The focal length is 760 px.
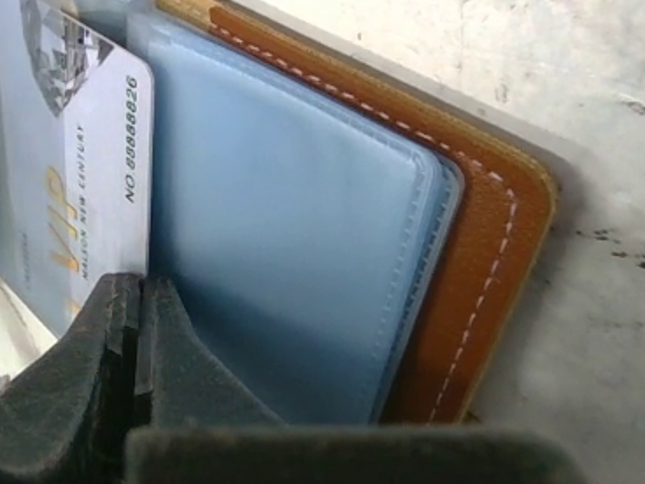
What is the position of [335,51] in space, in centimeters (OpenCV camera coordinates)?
(0.2, -2.7, 10.8)

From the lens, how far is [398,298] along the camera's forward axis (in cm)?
10.5

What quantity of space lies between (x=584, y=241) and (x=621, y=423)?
23 mm

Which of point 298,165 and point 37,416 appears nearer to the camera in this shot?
point 37,416

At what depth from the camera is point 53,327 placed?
0.181m

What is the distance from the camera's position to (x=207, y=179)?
0.122 metres

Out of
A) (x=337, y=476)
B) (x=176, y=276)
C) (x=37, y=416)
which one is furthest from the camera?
(x=176, y=276)

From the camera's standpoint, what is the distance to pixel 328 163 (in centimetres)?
10.4

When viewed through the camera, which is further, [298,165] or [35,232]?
[35,232]

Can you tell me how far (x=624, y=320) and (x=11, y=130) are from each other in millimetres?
126

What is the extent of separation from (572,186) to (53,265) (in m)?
0.118

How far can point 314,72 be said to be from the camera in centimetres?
10.6

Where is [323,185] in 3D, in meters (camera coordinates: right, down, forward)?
(0.000, -0.008, 0.106)

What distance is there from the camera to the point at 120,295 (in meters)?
0.124

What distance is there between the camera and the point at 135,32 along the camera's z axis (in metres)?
0.121

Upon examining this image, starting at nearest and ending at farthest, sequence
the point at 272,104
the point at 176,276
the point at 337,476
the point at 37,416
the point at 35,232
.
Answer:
1. the point at 337,476
2. the point at 37,416
3. the point at 272,104
4. the point at 176,276
5. the point at 35,232

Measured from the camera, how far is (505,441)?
0.119 ft

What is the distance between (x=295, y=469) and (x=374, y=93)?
74mm

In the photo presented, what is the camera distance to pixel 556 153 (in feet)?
0.309

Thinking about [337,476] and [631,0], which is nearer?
[337,476]

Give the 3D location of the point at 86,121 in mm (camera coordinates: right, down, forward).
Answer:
(-44, -22, 137)

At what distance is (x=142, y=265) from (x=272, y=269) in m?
0.034

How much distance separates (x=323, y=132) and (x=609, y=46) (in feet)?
0.114
